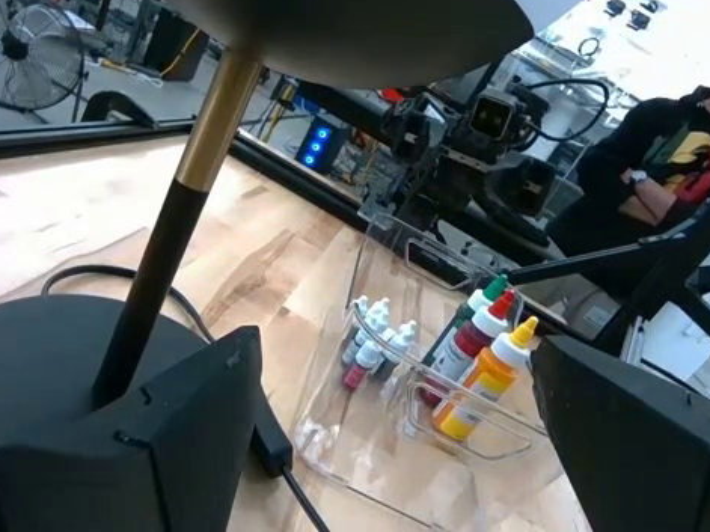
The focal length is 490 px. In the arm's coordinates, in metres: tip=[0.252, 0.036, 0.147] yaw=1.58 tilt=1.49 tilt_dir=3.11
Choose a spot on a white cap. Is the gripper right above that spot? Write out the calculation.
White cap: pixel (370, 365)
Going straight down, the gripper lands: below the image
Error right in the image: about 0.070 m
Error up in the image: about 0.200 m
Image right, in the arm's axes = (cos(yaw), sin(yaw)) = (cos(1.58), sin(1.58)) = (-0.009, 1.000)
Image up, in the arm's axes = (-sin(yaw), cos(yaw)) = (-1.000, -0.009)
Move = error right * image right + error up * image up = 0.070 * (-0.009, 1.000) + 0.200 * (-1.000, -0.009) = (-0.201, 0.068) m
Target = tip + move = (0.252, 0.036) + (-0.201, 0.068) = (0.051, 0.104) m
Length of the move = sqrt((-0.201)^2 + 0.068^2) = 0.212 m
Lined up (within 0.02 m)? 0.212 >= 0.02, so no
